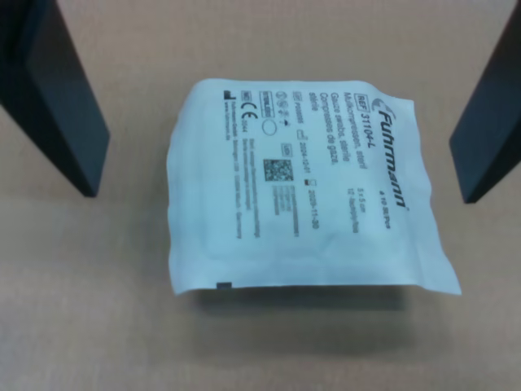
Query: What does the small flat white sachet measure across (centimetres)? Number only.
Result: 8
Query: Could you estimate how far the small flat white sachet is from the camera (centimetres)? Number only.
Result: 14
